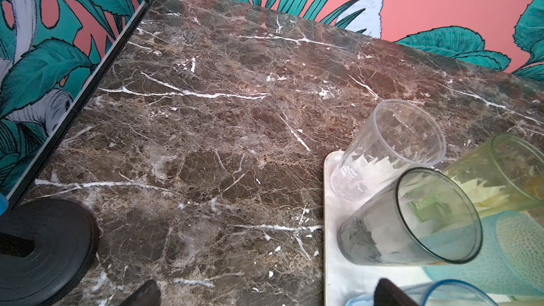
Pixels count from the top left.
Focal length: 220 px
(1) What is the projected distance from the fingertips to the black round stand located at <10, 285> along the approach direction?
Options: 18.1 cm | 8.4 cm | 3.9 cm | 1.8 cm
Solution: 8.4 cm
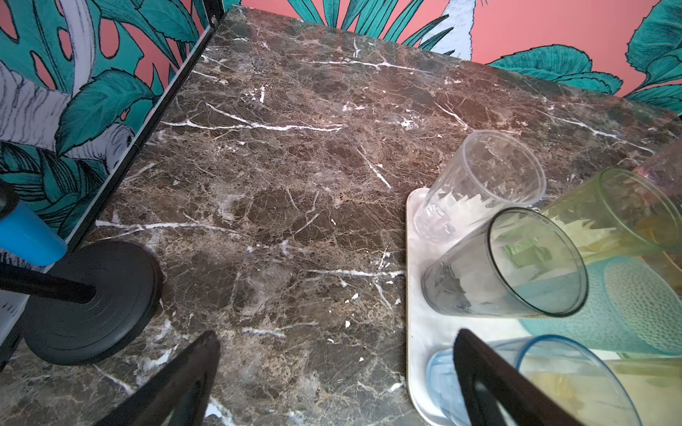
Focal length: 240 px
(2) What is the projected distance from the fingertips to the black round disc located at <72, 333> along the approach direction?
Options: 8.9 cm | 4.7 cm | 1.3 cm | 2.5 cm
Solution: 8.9 cm
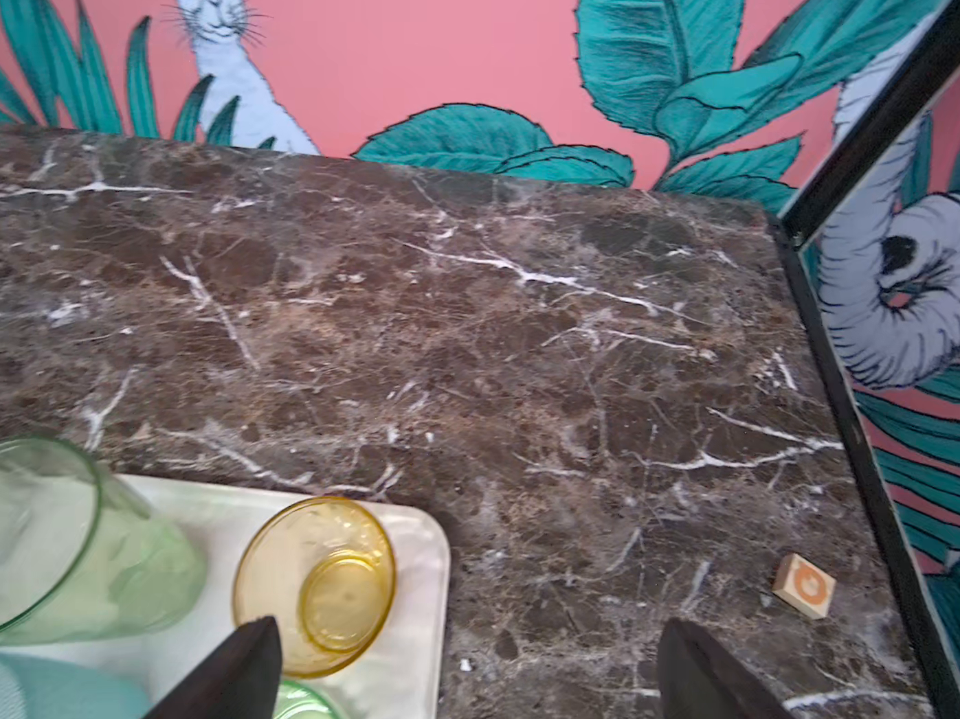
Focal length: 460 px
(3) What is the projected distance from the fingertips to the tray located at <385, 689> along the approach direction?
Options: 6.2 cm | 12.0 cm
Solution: 12.0 cm
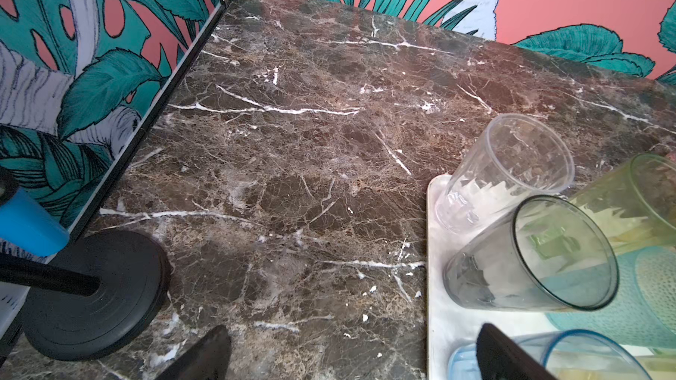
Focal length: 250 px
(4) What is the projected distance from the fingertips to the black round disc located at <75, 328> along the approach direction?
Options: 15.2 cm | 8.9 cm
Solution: 8.9 cm
